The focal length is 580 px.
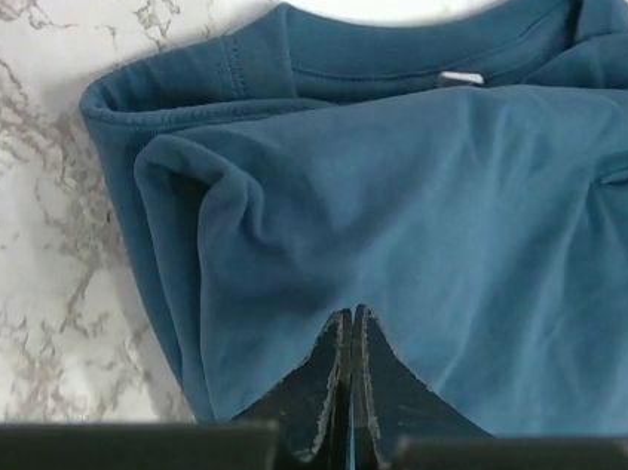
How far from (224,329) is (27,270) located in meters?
0.055

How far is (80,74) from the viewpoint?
0.158m

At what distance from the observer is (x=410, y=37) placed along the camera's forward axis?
20.3cm

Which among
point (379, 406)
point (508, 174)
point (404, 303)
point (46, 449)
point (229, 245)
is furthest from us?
point (508, 174)

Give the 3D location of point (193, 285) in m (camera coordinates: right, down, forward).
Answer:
(-0.031, 0.013, 0.156)

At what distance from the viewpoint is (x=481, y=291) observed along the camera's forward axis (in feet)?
0.642

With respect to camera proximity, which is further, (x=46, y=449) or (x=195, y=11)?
(x=195, y=11)

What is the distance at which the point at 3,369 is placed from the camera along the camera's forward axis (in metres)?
0.160

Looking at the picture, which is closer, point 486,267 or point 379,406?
point 379,406

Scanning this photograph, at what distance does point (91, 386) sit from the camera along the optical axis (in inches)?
6.76

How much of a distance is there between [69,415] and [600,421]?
0.627ft

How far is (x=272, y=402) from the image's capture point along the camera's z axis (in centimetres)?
8.8

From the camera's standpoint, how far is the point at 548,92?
0.642ft

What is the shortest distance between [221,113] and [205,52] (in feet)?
0.065

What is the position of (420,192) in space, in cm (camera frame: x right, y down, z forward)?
(3.0, -1.2, 16.2)

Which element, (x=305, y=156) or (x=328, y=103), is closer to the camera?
(x=305, y=156)

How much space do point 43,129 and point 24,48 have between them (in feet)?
0.066

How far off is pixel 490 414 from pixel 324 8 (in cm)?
14.8

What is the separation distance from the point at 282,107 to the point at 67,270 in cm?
7.5

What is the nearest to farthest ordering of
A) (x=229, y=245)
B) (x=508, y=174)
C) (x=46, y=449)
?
(x=46, y=449)
(x=229, y=245)
(x=508, y=174)

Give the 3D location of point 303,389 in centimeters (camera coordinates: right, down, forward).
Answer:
(-0.2, 2.5, 9.3)

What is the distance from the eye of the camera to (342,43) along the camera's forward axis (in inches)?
7.50

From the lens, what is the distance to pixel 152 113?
150 mm
